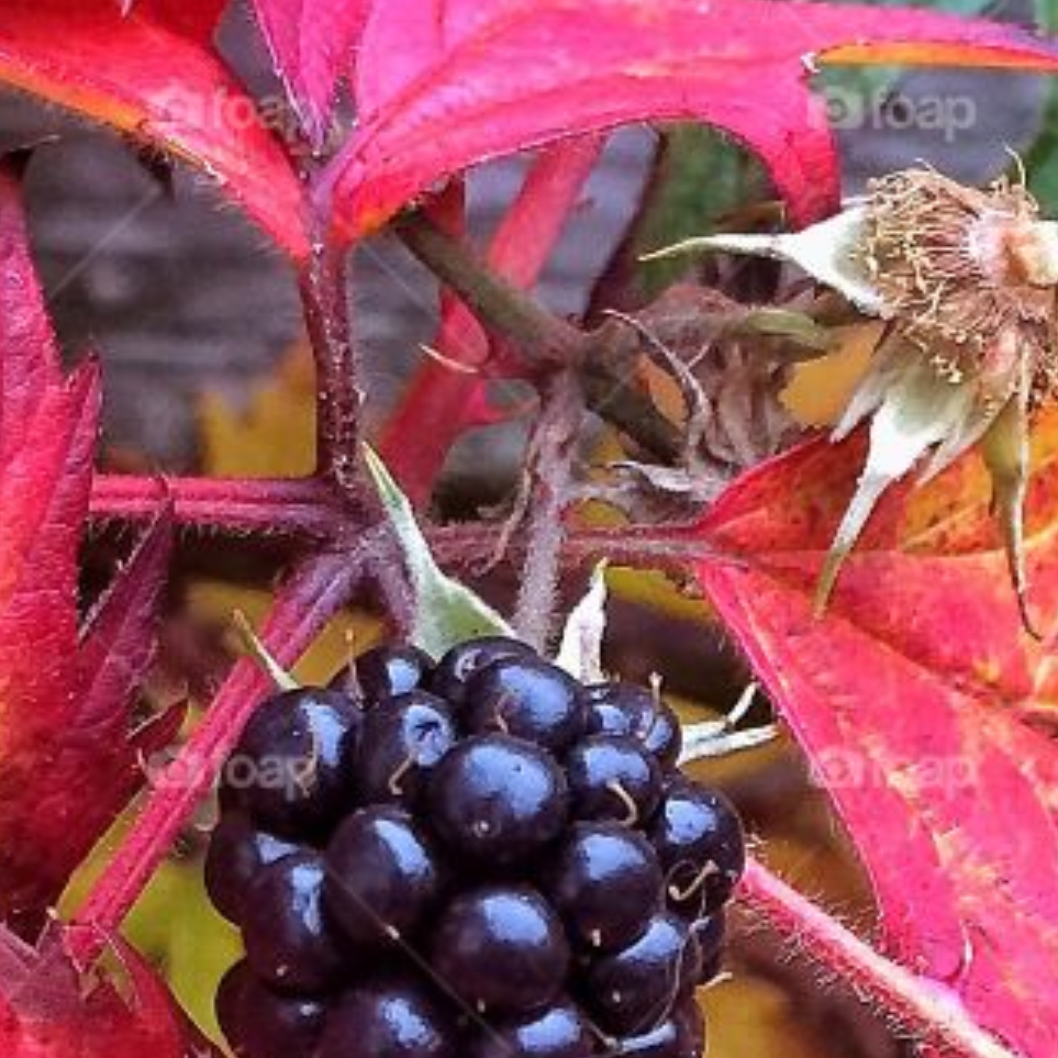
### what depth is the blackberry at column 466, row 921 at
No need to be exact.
15 cm

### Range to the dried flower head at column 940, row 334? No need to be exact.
16 cm

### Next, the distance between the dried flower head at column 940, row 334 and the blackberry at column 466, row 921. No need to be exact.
3 cm

